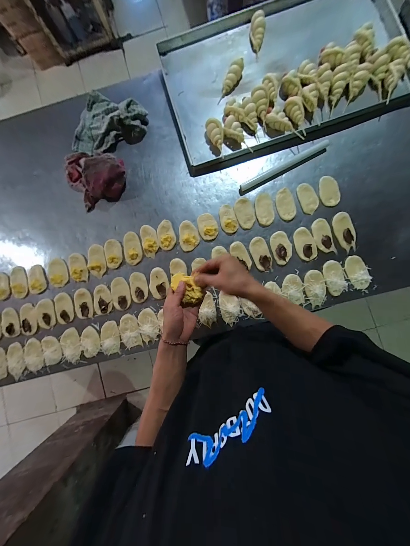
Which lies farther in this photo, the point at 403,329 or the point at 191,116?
the point at 403,329

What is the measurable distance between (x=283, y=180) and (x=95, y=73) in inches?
86.25

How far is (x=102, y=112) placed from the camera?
0.600 metres

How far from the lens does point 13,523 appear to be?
666mm

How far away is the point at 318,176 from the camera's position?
0.577 meters

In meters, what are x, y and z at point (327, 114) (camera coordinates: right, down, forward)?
(0.373, -0.484, 0.576)

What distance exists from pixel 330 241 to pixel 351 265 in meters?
0.089

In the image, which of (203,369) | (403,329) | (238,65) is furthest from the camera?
(403,329)

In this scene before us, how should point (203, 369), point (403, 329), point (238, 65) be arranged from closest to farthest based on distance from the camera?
1. point (203, 369)
2. point (238, 65)
3. point (403, 329)

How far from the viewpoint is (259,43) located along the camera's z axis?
60.3cm

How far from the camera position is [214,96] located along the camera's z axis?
0.612 m

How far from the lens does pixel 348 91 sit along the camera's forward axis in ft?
1.861

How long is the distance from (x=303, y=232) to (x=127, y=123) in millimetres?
625

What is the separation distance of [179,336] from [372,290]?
55.6 centimetres

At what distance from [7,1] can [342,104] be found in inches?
92.71

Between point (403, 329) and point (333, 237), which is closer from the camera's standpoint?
point (333, 237)

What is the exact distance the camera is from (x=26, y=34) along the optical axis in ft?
4.780

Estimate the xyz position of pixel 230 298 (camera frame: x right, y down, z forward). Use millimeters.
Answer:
(76, 77, 559)

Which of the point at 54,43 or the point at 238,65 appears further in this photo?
the point at 54,43

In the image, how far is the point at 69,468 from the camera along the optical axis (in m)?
0.859

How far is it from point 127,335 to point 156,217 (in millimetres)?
373

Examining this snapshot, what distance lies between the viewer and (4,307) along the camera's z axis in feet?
2.011

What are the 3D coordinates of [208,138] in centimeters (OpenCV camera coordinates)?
(1.1, -42.3, 59.4)
